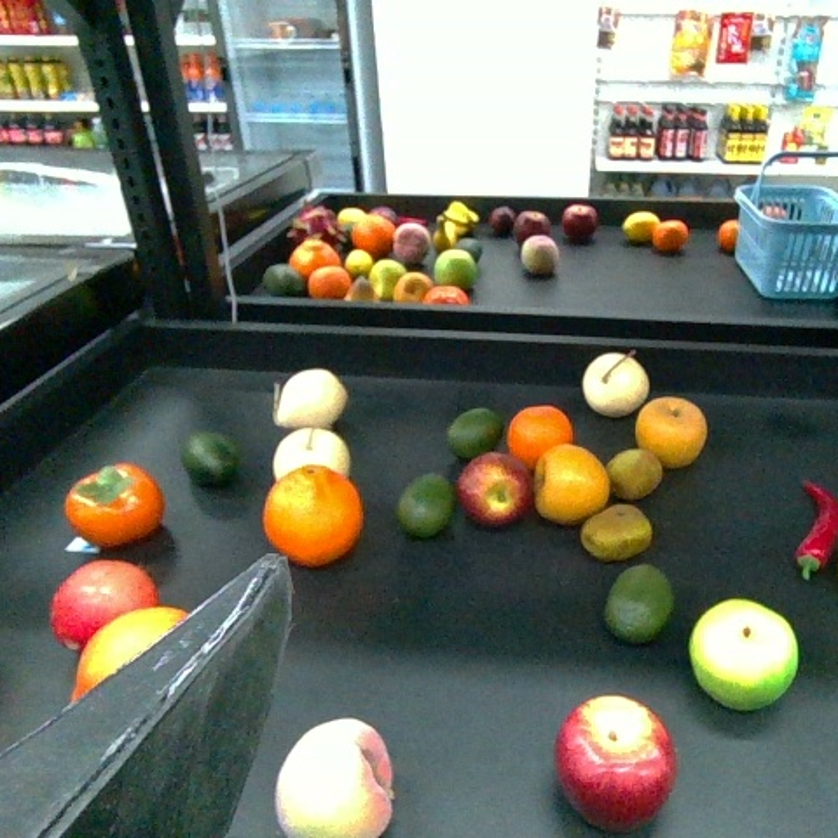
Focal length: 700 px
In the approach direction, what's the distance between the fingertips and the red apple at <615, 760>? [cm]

approximately 21 cm

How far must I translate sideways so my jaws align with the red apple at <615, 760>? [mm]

58 mm right

